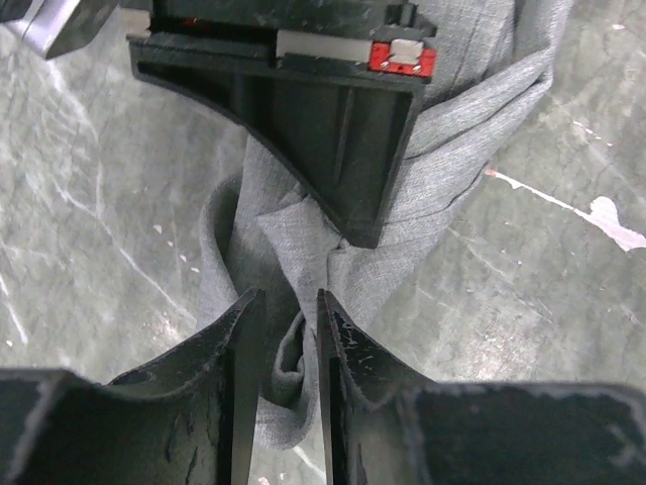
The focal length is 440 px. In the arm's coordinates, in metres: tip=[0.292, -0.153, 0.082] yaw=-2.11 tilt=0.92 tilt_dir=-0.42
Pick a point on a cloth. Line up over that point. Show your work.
Cloth: pixel (301, 260)
Where the gripper would land: (303, 290)
Error right in the image ≈ 0.000 m
Error up in the image ≈ 0.013 m
Image right, in the arm's axes = (cos(yaw), sin(yaw)) = (cos(-2.11), sin(-2.11)) = (-0.513, -0.858)
Image up, in the arm's axes = (-sin(yaw), cos(yaw)) = (0.858, -0.513)
Move = error right × image right + error up × image up = 0.000 × (-0.513, -0.858) + 0.013 × (0.858, -0.513) = (0.011, -0.007) m
Target = tip + move = (0.292, -0.153) + (0.011, -0.007) = (0.303, -0.160) m
Distance to move = √(0.011² + (-0.007)²) = 0.013 m
Lined up already (within 0.02 m)? 0.013 < 0.02, so yes
